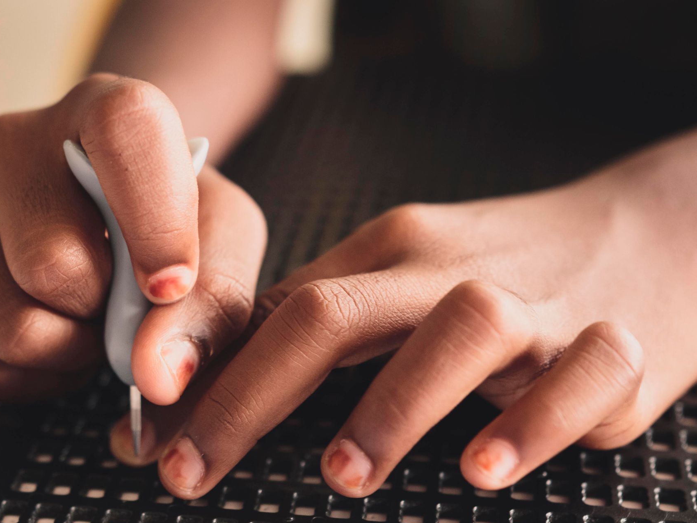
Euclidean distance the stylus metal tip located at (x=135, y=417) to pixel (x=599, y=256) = 9.5 cm
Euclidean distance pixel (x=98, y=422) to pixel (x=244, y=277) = 4.1 cm
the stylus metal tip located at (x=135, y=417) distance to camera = 20.3 cm
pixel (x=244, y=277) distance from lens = 20.6 cm
